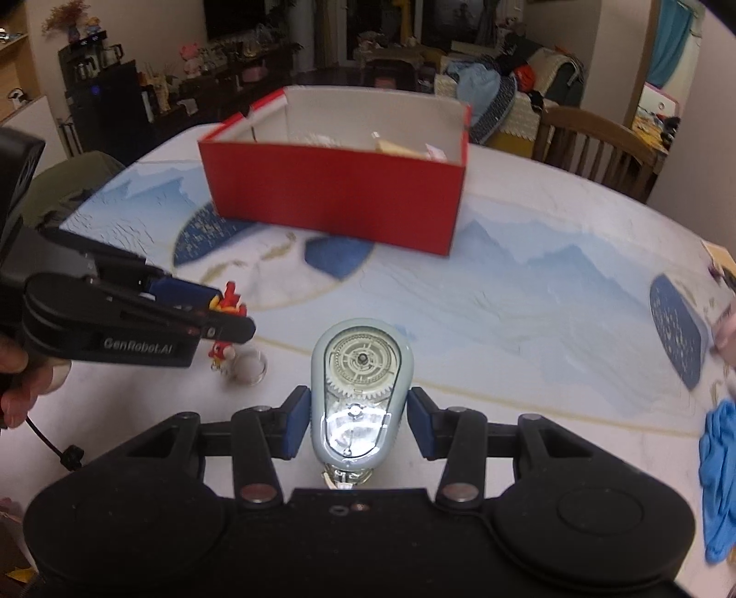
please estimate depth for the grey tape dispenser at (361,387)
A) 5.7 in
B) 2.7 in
A

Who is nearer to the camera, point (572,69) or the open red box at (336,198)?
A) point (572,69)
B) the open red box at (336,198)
B

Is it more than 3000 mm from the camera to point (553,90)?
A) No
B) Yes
A

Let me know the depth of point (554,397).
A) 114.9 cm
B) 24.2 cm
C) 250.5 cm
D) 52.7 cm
B

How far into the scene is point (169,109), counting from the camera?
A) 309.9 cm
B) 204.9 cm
B

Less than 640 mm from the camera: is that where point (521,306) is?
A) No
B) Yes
B

